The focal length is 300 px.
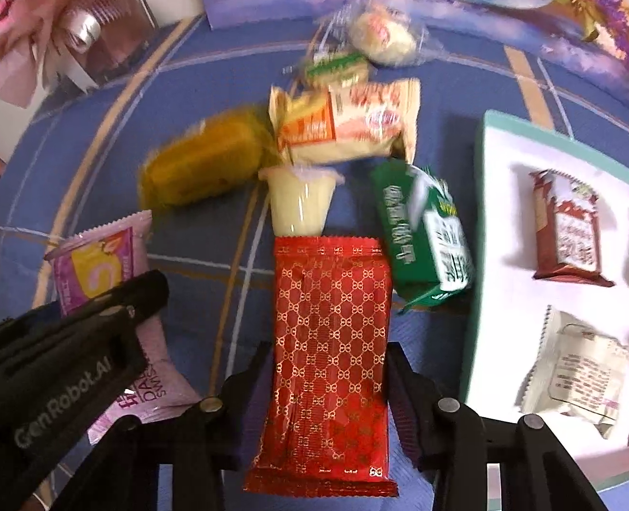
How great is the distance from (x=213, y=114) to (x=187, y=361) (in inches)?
7.74

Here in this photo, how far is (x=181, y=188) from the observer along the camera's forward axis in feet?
0.546

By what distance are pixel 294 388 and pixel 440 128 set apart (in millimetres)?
193

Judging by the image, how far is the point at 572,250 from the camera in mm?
121

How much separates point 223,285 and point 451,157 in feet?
0.562

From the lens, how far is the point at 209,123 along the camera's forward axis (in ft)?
0.540

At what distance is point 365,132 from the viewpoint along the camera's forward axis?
155 millimetres

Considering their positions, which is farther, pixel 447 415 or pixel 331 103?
pixel 331 103

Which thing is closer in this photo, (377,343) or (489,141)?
(377,343)

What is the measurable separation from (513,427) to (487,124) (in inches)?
6.87

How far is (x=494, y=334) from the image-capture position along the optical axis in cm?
13.8

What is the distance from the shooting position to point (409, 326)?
15.1 cm

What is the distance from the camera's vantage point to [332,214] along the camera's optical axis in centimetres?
17.7

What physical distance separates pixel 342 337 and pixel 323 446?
0.047 metres

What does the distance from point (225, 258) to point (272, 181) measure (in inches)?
2.26

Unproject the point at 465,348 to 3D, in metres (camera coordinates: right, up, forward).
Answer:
(0.080, -0.049, 0.136)

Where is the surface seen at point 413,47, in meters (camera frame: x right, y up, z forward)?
(0.077, 0.168, 0.184)

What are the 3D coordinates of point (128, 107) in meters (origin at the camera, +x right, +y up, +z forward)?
(-0.213, 0.172, 0.257)

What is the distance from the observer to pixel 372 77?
0.694ft

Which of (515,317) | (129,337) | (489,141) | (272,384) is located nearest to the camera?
(129,337)

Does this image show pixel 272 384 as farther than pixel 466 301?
No

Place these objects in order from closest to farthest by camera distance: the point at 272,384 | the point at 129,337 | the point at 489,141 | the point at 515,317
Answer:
the point at 129,337 → the point at 272,384 → the point at 515,317 → the point at 489,141

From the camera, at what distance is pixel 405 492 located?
0.393ft
